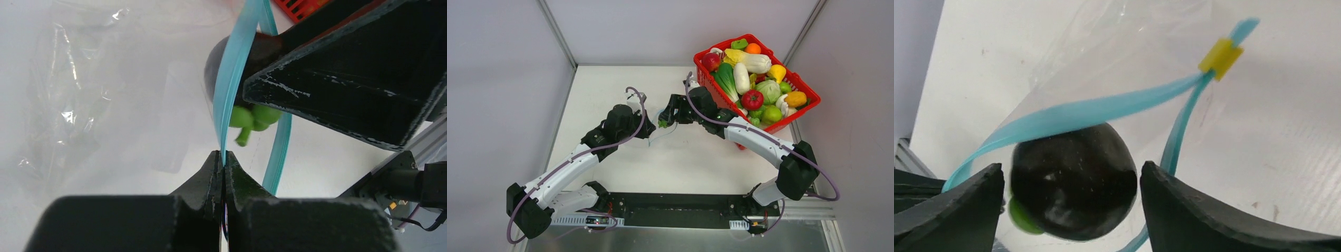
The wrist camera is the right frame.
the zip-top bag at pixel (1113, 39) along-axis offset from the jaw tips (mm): 228
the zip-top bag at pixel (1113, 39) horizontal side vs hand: right
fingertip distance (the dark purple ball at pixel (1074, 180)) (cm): 1.6
